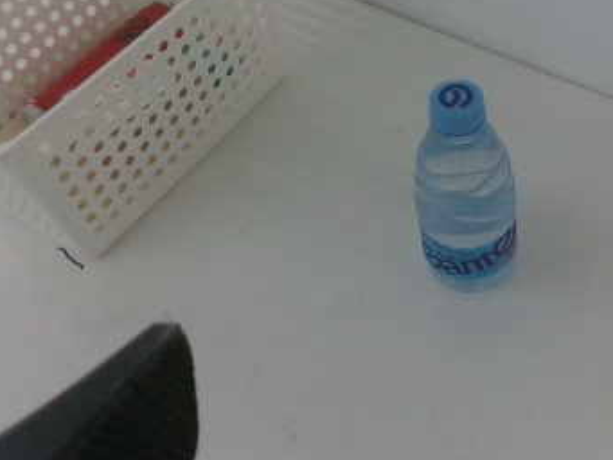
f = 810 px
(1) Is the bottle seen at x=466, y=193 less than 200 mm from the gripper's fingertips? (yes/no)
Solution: No
